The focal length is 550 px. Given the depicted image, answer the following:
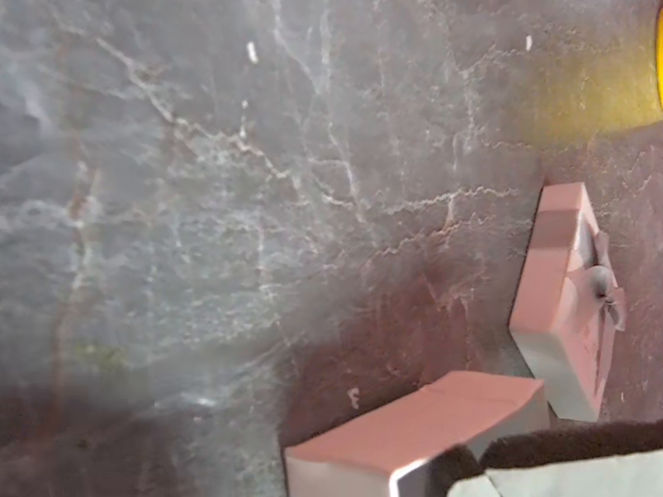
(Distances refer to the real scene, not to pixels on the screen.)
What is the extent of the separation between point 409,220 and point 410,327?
30mm

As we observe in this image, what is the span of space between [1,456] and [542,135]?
0.797ft

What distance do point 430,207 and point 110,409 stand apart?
11.5 cm

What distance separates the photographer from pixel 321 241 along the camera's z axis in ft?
0.447

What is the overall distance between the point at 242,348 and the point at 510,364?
142mm

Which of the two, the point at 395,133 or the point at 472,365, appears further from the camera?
the point at 472,365

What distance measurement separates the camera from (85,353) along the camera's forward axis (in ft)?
0.298

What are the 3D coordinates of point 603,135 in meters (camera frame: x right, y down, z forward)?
(0.168, -0.064, 0.343)

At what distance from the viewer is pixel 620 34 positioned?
38.4cm

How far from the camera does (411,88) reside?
0.567ft

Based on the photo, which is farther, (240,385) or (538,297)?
(538,297)

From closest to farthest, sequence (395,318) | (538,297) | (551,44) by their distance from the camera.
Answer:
(395,318)
(538,297)
(551,44)

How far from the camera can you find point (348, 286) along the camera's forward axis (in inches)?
5.62

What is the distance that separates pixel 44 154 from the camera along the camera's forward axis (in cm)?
8.9

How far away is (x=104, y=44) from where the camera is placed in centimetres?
9.9

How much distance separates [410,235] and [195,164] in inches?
3.03

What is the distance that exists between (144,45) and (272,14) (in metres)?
0.035

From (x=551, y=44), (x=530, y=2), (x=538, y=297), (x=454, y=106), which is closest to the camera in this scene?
(x=454, y=106)

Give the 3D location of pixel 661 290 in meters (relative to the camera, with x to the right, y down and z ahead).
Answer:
(0.294, 0.036, 0.479)

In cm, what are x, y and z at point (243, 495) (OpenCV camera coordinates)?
(-1.8, 4.8, 11.2)

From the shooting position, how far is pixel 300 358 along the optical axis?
128 millimetres

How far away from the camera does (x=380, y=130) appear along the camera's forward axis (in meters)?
0.159

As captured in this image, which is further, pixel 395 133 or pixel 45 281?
pixel 395 133
